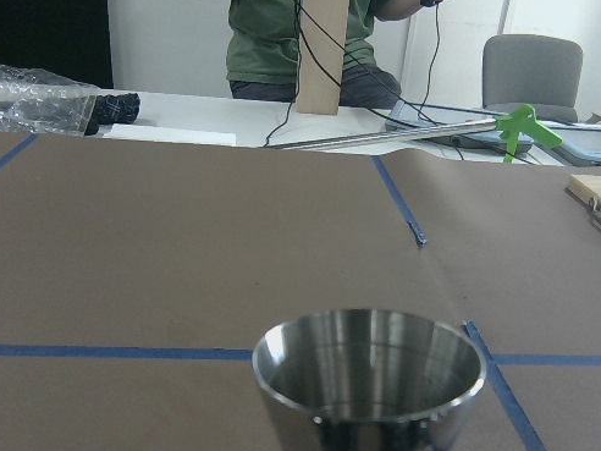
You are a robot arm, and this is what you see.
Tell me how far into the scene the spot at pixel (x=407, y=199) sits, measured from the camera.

About 58.0 cm

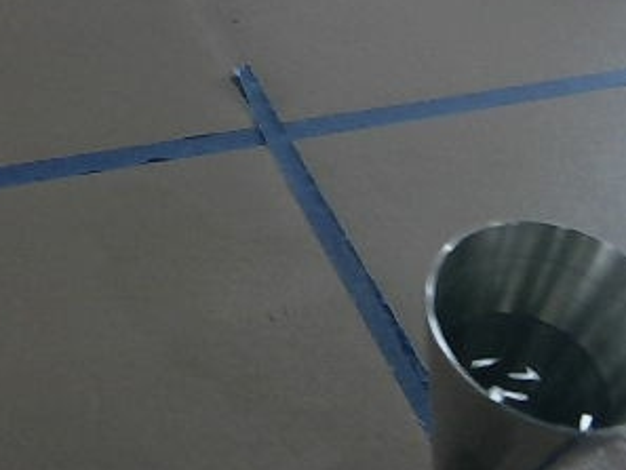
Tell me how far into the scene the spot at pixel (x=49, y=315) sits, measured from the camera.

About 29.5 cm

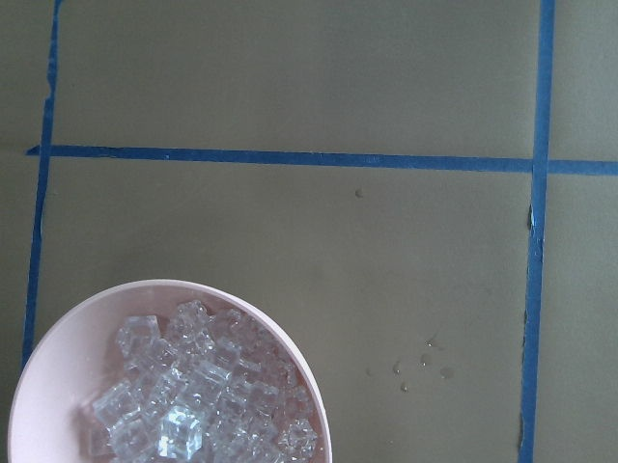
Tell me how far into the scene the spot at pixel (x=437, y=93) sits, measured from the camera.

About 34.1 cm

